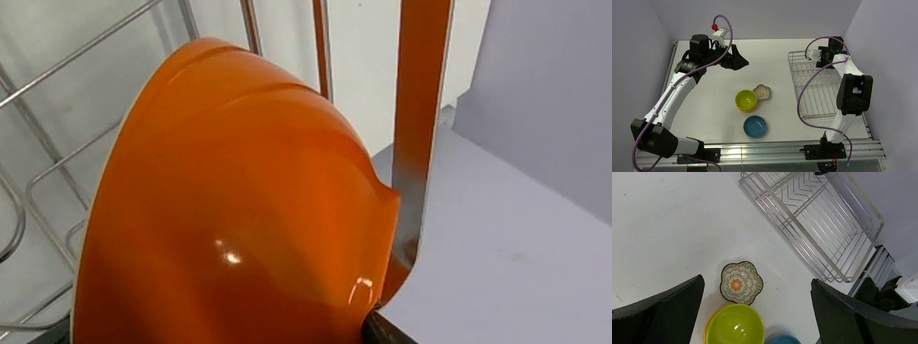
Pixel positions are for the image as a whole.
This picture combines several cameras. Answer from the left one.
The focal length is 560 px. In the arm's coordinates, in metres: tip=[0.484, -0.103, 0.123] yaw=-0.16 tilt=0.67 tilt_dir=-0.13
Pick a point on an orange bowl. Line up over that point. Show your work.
Orange bowl: pixel (225, 296)
Where the gripper would land: (228, 318)
Gap right in the image ~ -0.010 m
Gap up in the image ~ 0.035 m
Image right, in the arm's axes = (cos(yaw), sin(yaw)) = (cos(-0.16), sin(-0.16)) = (0.987, -0.159)
Image up, in the arm's axes = (-sin(yaw), cos(yaw)) = (0.159, 0.987)
Move = gap right * image right + gap up * image up = -0.010 * (0.987, -0.159) + 0.035 * (0.159, 0.987) = (-0.004, 0.036) m
New position = tip + move = (0.484, -0.103) + (-0.004, 0.036) = (0.480, -0.067) m
Distance to move = sqrt((-0.004)**2 + 0.036**2) = 0.036 m
Lined up before the move (within 0.02 m)? 0.036 >= 0.02, so no
